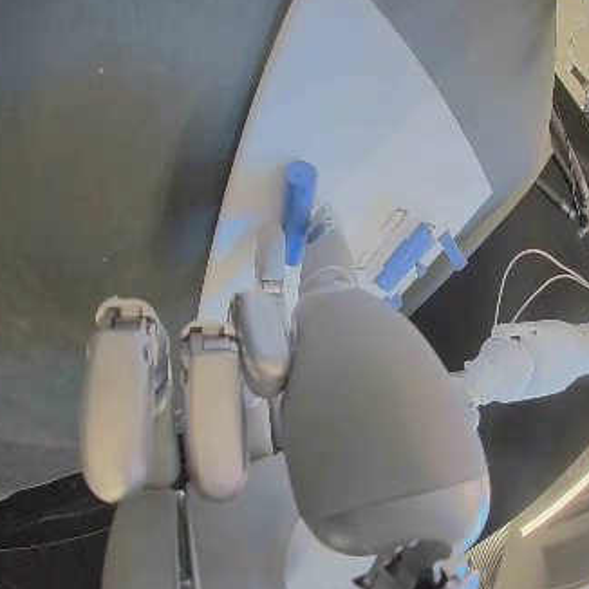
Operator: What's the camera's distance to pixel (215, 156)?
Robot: about 9.0 cm
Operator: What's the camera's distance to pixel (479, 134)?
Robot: about 15.8 cm
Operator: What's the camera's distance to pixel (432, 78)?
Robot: about 10.0 cm
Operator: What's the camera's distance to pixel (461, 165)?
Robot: about 17.9 cm
